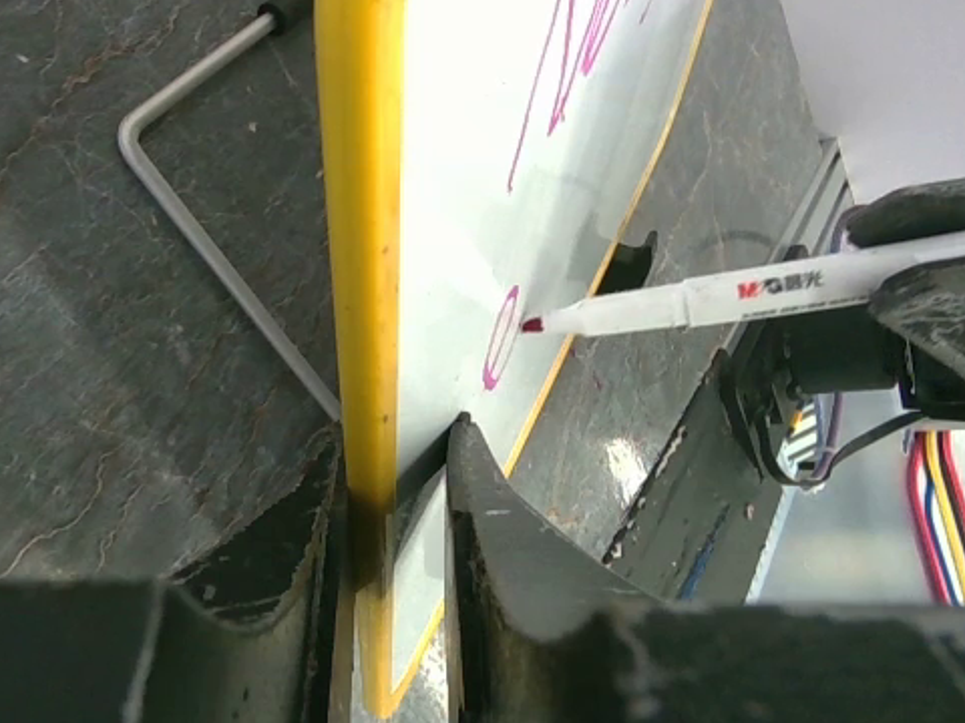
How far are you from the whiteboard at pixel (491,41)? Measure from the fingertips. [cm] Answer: About 8.5 centimetres.
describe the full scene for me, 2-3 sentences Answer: A dark gripper at the bottom of the frame holds a white board with a yellow edge over a dark, veined stone-like surface. A white marker with a reddish tip, held by another dark gripper on the right, is next to a magenta oval on the board, with more magenta strokes further up. A bent metal rod lies on the left, and some colored wires show at the lower right.
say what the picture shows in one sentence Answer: One gripper steadies a yellow-edged white board while another holds a marker against it, near some magenta pen marks.
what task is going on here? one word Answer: Drawing
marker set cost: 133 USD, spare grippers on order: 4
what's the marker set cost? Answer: 133 USD
